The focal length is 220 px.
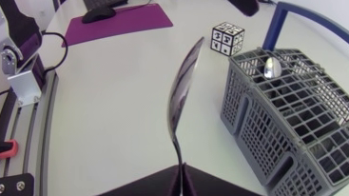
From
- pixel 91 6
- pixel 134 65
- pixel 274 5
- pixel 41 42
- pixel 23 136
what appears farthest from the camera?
pixel 274 5

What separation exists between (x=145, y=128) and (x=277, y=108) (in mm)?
215

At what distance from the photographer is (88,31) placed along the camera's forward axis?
0.64 meters

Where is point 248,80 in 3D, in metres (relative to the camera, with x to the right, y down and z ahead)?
(0.091, -0.023, 0.256)

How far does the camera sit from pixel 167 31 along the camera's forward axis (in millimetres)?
618

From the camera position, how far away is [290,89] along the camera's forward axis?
24.3 cm

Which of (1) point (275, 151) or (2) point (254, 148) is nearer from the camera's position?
(1) point (275, 151)

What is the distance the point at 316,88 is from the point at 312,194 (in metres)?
0.14

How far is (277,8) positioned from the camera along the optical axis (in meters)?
0.25

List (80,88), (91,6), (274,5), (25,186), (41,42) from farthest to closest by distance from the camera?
(274,5) → (91,6) → (80,88) → (41,42) → (25,186)

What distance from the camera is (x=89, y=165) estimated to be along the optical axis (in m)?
0.30

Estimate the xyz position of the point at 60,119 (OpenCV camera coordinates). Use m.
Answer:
(-0.217, 0.037, 0.369)

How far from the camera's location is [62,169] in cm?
29.3

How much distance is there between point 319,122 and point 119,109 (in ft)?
1.06

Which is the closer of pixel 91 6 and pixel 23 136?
pixel 23 136

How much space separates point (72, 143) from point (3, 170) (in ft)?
0.44

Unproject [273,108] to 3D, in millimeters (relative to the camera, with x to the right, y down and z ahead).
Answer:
(109, 11, 221)

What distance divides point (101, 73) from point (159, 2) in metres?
0.51

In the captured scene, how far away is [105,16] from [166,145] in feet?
1.87

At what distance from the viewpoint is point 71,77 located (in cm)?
46.4

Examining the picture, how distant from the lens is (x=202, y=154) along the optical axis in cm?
31.6

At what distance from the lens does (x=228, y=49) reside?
19.80 inches

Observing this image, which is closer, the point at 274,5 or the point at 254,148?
the point at 254,148
